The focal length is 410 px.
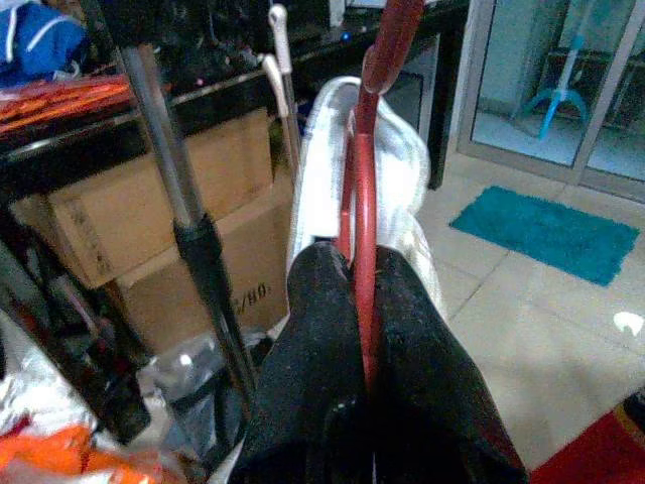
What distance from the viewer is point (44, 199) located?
637 mm

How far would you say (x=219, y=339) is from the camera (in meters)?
0.39

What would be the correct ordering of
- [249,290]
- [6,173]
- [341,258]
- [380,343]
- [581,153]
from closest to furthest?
1. [380,343]
2. [341,258]
3. [6,173]
4. [249,290]
5. [581,153]

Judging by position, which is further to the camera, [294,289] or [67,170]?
[67,170]

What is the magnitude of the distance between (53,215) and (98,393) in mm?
402

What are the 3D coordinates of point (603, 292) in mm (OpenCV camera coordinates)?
(767, 150, 1111)

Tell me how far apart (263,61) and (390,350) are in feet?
2.49

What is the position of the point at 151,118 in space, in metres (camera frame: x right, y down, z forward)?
(-0.102, -0.071, 0.242)

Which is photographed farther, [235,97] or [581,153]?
[581,153]

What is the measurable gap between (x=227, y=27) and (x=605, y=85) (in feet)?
3.80

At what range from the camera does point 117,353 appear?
0.90m

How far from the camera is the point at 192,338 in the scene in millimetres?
919

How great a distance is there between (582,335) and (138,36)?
115.9 centimetres

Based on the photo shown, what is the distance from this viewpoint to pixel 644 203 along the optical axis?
4.453ft

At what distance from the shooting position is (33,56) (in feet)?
2.44

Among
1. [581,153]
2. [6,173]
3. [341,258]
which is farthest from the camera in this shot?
[581,153]

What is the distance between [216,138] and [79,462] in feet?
1.93

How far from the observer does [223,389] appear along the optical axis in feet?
2.84

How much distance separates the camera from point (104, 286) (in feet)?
2.77

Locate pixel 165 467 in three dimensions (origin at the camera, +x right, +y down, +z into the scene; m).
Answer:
(-0.239, 0.349, 0.620)

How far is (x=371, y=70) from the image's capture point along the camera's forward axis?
7.1 centimetres

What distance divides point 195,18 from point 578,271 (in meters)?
1.19

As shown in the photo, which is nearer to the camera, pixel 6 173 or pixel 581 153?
pixel 6 173
